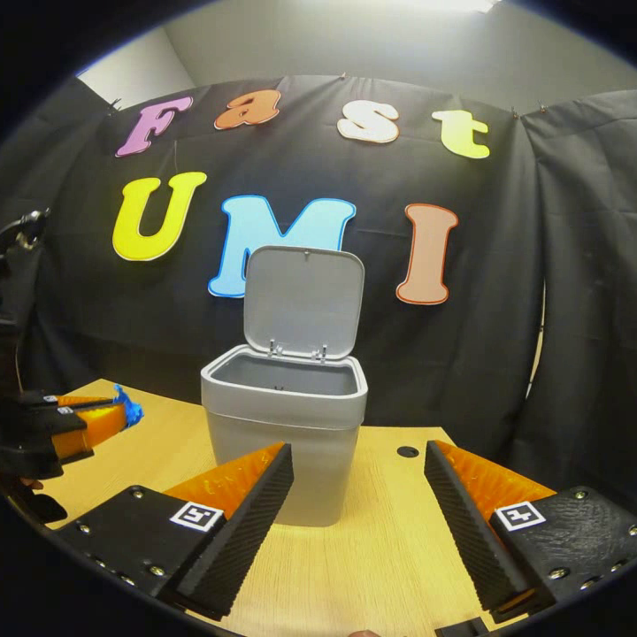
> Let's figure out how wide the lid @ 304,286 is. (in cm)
19.5
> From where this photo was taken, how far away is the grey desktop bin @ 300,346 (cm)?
47.8
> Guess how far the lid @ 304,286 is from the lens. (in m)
0.445
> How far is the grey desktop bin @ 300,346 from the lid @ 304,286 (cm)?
11.8
